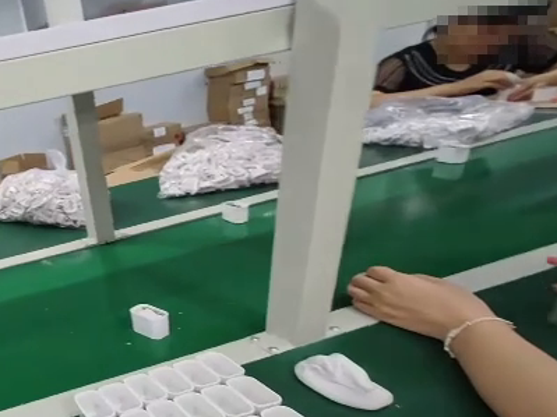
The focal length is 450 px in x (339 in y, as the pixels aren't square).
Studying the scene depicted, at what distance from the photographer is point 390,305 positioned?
2.169 ft

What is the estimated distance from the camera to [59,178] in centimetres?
97.9

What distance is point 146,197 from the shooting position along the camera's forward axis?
1173mm

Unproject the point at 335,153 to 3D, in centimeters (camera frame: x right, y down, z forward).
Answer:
(4.0, -5.9, 48.5)

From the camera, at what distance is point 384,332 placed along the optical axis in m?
0.645

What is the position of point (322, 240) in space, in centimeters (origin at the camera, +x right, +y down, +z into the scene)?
(3.8, 4.0, 52.2)

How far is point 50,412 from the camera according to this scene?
406 millimetres

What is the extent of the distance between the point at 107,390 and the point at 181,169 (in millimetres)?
880

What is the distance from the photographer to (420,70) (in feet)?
7.235

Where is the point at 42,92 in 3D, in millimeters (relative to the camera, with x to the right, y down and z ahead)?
(-156, -127, 335)

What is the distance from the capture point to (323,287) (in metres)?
0.567

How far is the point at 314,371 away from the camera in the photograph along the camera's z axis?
524 mm

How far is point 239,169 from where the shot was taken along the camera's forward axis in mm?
1221
